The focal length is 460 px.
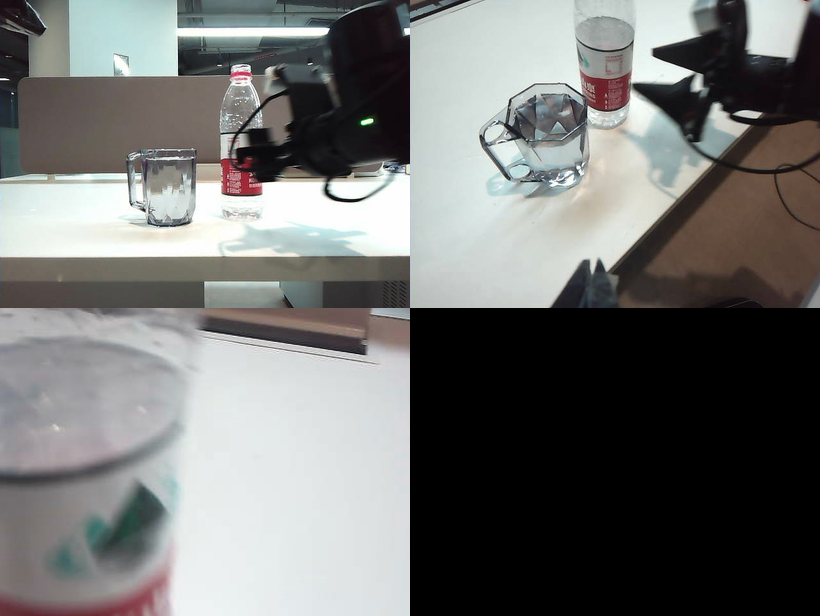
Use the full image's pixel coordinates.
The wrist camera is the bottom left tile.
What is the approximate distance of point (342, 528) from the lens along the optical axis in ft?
0.860

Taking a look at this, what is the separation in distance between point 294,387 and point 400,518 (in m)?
0.172

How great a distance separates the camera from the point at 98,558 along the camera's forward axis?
99 mm

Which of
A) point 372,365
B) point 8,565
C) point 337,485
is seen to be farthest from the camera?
point 372,365

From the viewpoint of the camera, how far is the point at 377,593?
22.5cm

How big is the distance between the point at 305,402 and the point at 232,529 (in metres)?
0.171

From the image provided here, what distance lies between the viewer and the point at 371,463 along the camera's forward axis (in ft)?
1.046

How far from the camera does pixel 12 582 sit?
0.099 m

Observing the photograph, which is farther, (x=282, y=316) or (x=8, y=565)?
(x=282, y=316)

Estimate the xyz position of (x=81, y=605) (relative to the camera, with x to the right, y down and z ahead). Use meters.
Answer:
(-0.028, 0.033, 0.103)

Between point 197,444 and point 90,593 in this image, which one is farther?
point 197,444

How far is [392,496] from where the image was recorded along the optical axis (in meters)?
0.289

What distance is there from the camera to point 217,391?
1.297 feet

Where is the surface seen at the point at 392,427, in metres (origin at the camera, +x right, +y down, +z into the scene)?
(0.139, -0.026, 0.361)

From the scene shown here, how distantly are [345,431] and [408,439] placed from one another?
0.043 metres

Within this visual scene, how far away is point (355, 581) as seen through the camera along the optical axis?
23.0cm

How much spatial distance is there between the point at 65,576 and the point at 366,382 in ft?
1.256
